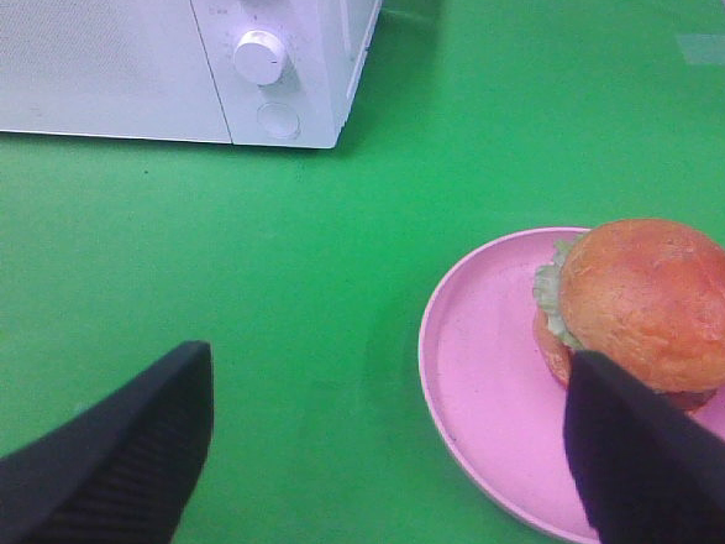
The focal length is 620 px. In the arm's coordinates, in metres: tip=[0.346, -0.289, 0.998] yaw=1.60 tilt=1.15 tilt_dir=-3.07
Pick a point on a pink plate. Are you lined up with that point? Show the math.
Pink plate: at (488, 364)
Spot straight below the gripper: below the picture
Error right in the picture ≈ 0.042 m
Error up in the picture ≈ 0.153 m
Picture right, in the arm's axes = (cos(yaw), sin(yaw)) = (cos(1.60), sin(1.60)) = (-0.029, 1.000)
Picture up, in the arm's axes = (-sin(yaw), cos(yaw)) = (-1.000, -0.029)
Move = error right × picture right + error up × picture up = 0.042 × (-0.029, 1.000) + 0.153 × (-1.000, -0.029) = (-0.154, 0.038) m
Goal = tip + move = (0.346, -0.289) + (-0.154, 0.038) = (0.192, -0.251) m
Length of the move = √((-0.154)² + 0.038²) = 0.159 m
Lined up (within 0.02 m)? 0.159 ≥ 0.02, so no
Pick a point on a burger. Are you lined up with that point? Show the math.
Burger: at (655, 302)
Spot straight below the gripper: below the picture
Error right in the picture ≈ 0.117 m
Error up in the picture ≈ 0.123 m
Picture right, in the arm's axes = (cos(yaw), sin(yaw)) = (cos(1.60), sin(1.60)) = (-0.029, 1.000)
Picture up, in the arm's axes = (-sin(yaw), cos(yaw)) = (-1.000, -0.029)
Move = error right × picture right + error up × picture up = 0.117 × (-0.029, 1.000) + 0.123 × (-1.000, -0.029) = (-0.126, 0.113) m
Goal = tip + move = (0.346, -0.289) + (-0.126, 0.113) = (0.220, -0.176) m
Length of the move = √((-0.126)² + 0.113²) = 0.169 m
Lined up (within 0.02 m)? 0.169 ≥ 0.02, so no
